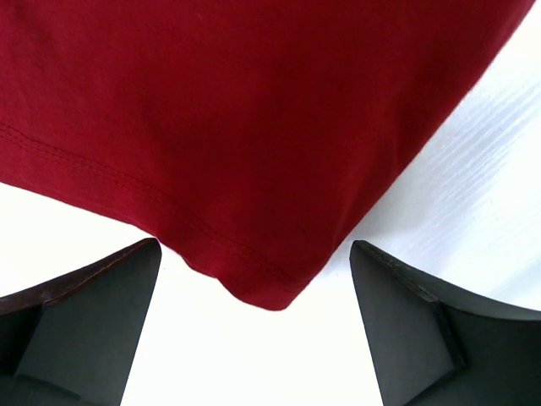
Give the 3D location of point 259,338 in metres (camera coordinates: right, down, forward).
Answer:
(-0.004, 0.083, 0.209)

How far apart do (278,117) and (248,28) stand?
0.031 m

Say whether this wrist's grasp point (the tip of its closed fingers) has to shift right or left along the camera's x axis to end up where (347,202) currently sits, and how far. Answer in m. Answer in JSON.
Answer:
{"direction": "right", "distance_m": 0.038}

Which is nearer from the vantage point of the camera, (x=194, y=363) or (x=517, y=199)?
(x=517, y=199)

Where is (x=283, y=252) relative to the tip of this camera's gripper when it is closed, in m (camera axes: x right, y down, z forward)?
(0.013, 0.003, -0.002)

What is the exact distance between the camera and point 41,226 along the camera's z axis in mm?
176

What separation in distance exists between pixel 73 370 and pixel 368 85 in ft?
0.397

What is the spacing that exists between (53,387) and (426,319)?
91mm

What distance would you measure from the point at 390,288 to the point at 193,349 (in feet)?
0.548

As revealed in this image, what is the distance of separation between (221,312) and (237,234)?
0.246ft

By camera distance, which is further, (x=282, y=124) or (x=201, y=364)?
(x=201, y=364)

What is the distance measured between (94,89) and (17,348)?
0.094m

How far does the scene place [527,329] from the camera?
0.051 meters

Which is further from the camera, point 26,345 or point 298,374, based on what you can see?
point 298,374

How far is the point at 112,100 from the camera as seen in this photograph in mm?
124

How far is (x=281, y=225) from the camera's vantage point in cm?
14.2

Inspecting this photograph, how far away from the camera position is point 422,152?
0.128 m

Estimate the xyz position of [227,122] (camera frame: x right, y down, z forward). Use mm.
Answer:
(-15, -32, 123)

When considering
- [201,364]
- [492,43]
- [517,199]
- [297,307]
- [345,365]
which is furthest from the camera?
[201,364]

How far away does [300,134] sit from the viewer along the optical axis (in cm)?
12.3

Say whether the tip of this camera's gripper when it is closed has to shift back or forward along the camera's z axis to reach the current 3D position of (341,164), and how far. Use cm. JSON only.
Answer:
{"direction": "back", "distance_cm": 2.4}

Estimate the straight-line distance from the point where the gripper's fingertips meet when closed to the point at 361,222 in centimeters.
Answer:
4.9

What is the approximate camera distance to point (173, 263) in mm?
179

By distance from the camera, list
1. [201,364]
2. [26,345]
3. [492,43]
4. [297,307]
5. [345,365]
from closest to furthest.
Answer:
1. [26,345]
2. [492,43]
3. [297,307]
4. [345,365]
5. [201,364]

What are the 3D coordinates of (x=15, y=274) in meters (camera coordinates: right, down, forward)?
(-0.156, 0.041, 0.203)

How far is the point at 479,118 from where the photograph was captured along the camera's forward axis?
118 millimetres

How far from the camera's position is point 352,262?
147 mm
